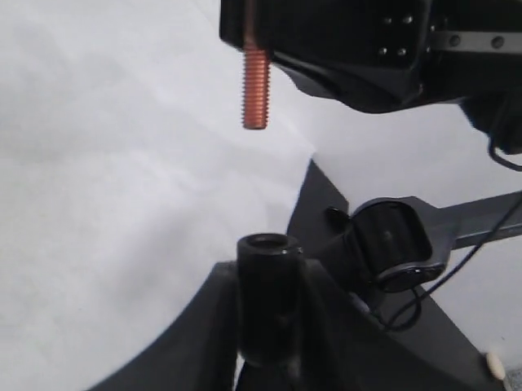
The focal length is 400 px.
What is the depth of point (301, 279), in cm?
10.3
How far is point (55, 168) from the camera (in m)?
0.344
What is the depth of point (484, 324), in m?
0.858
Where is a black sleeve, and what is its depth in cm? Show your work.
Location: (268, 278)
Opposite edges: (269, 233), (269, 364)
Size in the image = 364 - 233 = 131 px
Real size ~ 3.5 cm
Distance = focal length * real size / size in the image = 400 * 3.5 / 131 = 10.7 cm
